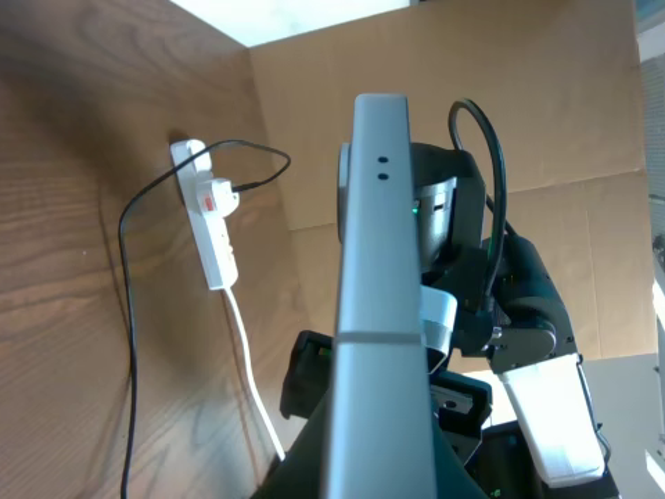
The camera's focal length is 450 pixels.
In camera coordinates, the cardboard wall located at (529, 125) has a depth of 903mm.
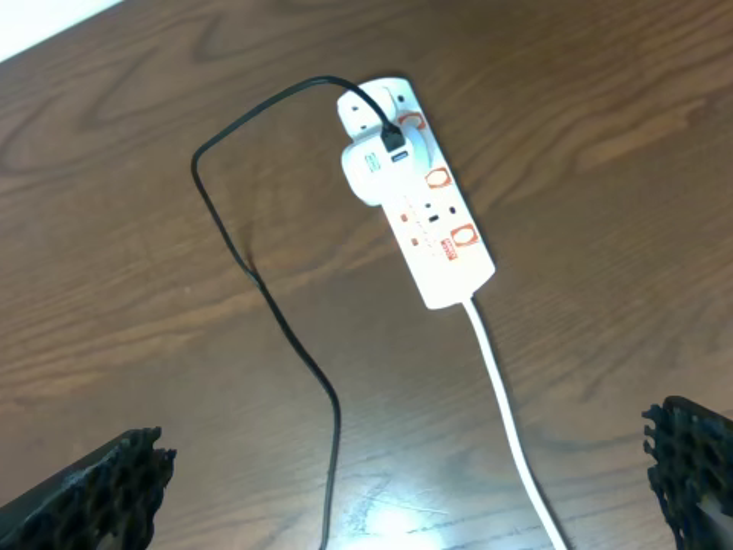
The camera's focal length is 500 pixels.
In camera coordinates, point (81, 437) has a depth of 480mm.
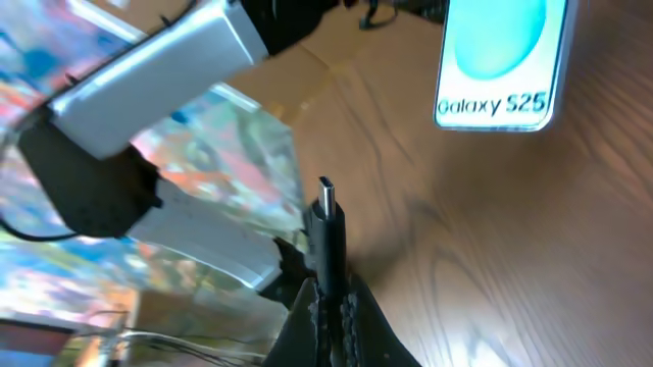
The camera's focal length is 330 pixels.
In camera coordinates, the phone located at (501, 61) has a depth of 171mm.
